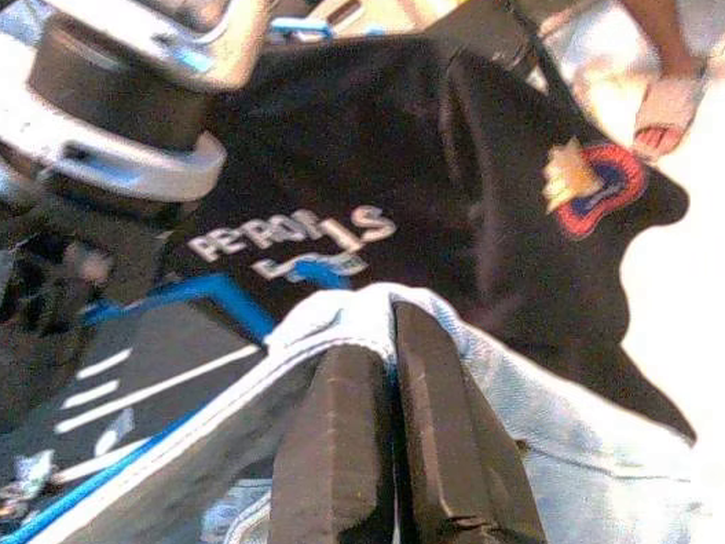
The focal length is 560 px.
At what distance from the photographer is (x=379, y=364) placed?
8.2 cm

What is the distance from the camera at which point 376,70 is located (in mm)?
335

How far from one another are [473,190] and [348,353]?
0.320 meters

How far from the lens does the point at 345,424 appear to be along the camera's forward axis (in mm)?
68

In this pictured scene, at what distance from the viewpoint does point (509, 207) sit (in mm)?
376

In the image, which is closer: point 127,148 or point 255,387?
point 255,387

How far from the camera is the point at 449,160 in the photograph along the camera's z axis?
14.73 inches

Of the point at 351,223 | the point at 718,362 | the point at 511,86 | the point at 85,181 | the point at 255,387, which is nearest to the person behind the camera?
the point at 255,387

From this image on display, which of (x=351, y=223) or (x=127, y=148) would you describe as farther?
(x=351, y=223)

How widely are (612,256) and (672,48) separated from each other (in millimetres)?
935

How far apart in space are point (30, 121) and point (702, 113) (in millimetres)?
1168

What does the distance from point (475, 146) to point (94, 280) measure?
0.251m

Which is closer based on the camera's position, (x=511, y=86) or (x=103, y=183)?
(x=103, y=183)

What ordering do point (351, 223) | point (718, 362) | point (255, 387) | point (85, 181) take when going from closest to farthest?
point (255, 387)
point (85, 181)
point (351, 223)
point (718, 362)

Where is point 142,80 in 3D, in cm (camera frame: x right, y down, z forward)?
(-6.1, -5.3, 15.1)

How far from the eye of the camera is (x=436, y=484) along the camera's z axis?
6.2 cm

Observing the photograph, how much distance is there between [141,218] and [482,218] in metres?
0.274

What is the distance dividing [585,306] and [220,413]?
1.237 ft

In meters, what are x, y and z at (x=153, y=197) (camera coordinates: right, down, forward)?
(-0.062, -0.022, 0.163)

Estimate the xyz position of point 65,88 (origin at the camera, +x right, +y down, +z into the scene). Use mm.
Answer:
(-81, -50, 147)

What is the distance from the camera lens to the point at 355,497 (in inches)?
2.37

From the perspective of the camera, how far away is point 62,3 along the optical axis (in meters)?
0.141

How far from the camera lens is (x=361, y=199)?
1.393ft
